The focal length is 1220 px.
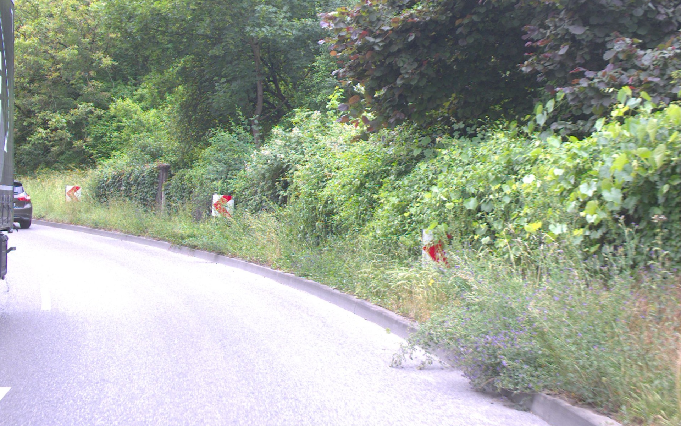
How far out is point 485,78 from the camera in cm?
1628

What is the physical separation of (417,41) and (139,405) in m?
8.14

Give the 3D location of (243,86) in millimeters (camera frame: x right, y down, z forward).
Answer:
(-2319, -2949, 29653)

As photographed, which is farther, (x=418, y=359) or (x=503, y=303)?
(x=418, y=359)

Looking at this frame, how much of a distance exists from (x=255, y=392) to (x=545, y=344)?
233 centimetres

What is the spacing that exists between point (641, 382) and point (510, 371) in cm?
120

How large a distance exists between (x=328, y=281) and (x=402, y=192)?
168 cm

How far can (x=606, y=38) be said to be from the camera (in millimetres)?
12843

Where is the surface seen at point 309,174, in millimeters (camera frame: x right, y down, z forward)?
(-527, -624, 22208)

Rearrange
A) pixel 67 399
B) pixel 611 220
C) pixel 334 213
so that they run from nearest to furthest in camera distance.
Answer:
pixel 67 399 < pixel 611 220 < pixel 334 213

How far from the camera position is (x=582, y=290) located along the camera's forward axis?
8.54 m

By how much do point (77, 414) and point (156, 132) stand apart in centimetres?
3450

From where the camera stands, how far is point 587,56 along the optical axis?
43.0 feet

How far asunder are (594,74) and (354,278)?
4.90m

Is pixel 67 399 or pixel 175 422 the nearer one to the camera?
pixel 175 422

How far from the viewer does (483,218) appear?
13.6 meters

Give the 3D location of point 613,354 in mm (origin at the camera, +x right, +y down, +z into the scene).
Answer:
(1720, 905, 7597)

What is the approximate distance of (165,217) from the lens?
30.8 m

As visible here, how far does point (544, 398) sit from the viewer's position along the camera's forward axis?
8.21 metres

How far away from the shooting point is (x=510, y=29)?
16364 mm

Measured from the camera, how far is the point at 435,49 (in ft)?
51.9

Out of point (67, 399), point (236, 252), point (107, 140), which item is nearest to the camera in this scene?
point (67, 399)

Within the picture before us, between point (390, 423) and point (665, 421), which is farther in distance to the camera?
point (390, 423)
